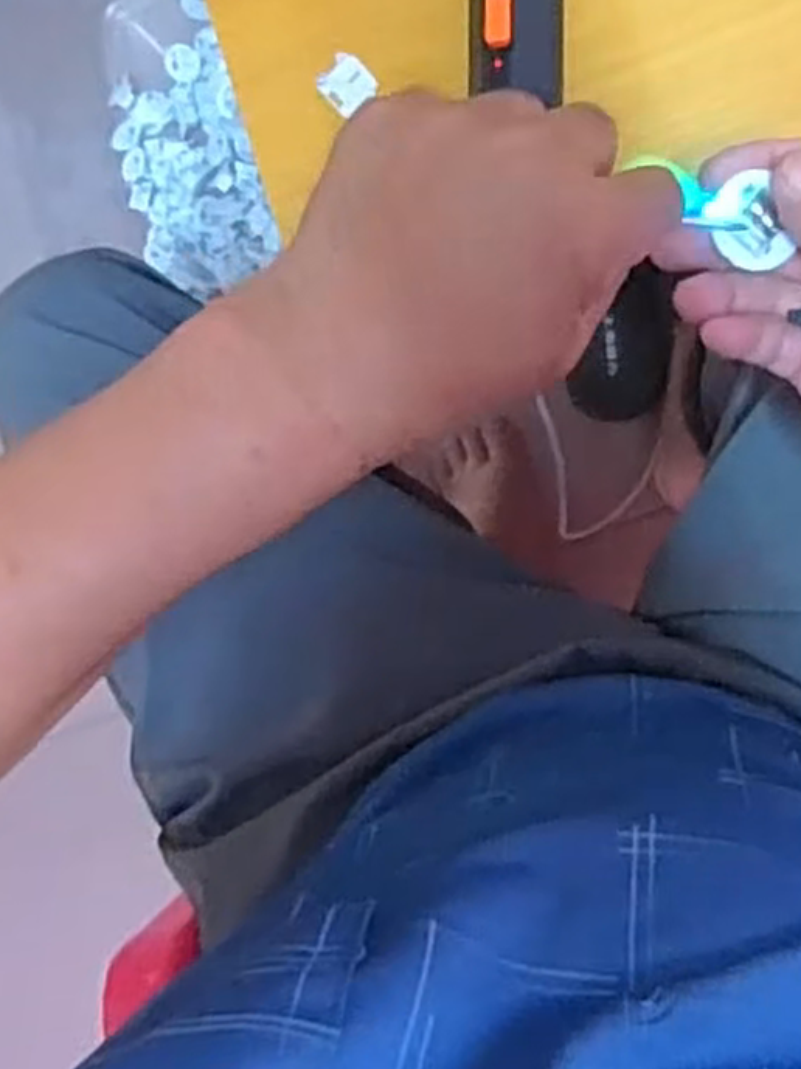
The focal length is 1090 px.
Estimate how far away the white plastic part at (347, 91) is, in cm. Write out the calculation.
Endpoints: (335, 56), (373, 101)
Physical span ≈ 2.4 cm
Span in the image = √((373 - 335)² + (101 - 56)²) = 59 px
Distance from the camera = focal length · physical span / span in the image = 1090 · 2.4 / 59 = 44.3 cm
